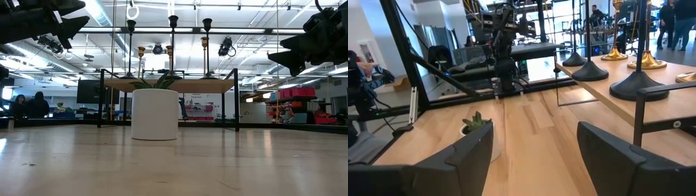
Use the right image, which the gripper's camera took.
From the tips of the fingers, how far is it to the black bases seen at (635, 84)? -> ~18.6 cm.
